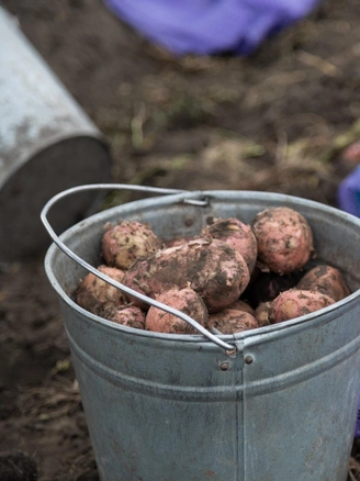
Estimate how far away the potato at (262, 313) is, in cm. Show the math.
Edges: (263, 302), (262, 326)
Actual span ≈ 2.0 cm
Apparent span = sqrt((263 - 262)^2 + (326 - 302)^2) = 24 px
Focal length ≈ 1210 px
Depth = focal length * actual span / apparent span = 1210 * 2.0 / 24 = 100.8 cm
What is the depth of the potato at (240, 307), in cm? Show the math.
Edges: (229, 306), (254, 315)
Actual span ≈ 2.2 cm
Apparent span = sqrt((254 - 229)^2 + (315 - 306)^2) = 27 px
Depth = focal length * actual span / apparent span = 1210 * 2.2 / 27 = 98.6 cm
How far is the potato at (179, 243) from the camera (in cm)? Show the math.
Edges: (164, 245), (191, 238)
Actual span ≈ 2.4 cm
Apparent span = sqrt((191 - 164)^2 + (245 - 238)^2) = 28 px
Depth = focal length * actual span / apparent span = 1210 * 2.4 / 28 = 103.7 cm
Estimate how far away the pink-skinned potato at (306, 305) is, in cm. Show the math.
Edges: (269, 320), (334, 300)
Actual span ≈ 5.4 cm
Apparent span = sqrt((334 - 269)^2 + (320 - 300)^2) = 68 px
Depth = focal length * actual span / apparent span = 1210 * 5.4 / 68 = 96.1 cm
